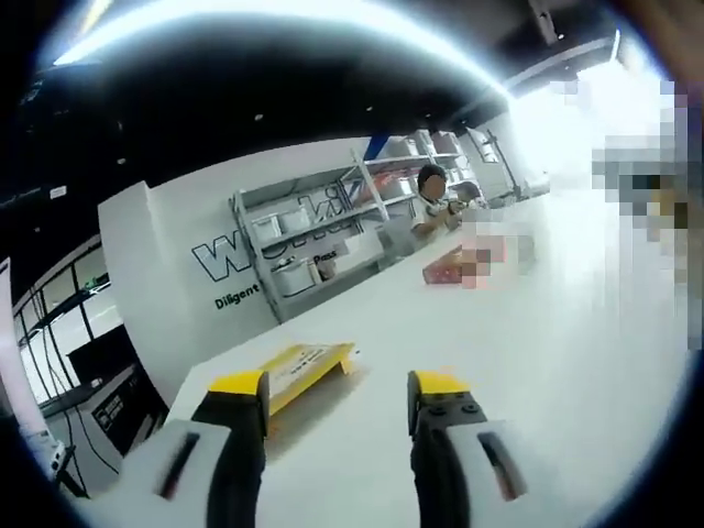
farther object (the spot at pixel (404, 103) | the spot at pixel (421, 359)) - The spot at pixel (404, 103).
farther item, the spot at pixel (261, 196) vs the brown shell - Not visible.
yellow pack (x, y) - (300, 366)
red pack (x, y) - (449, 267)
3D dist the spot at pixel (411, 100) to the spot at pixel (316, 246) - 273 cm.
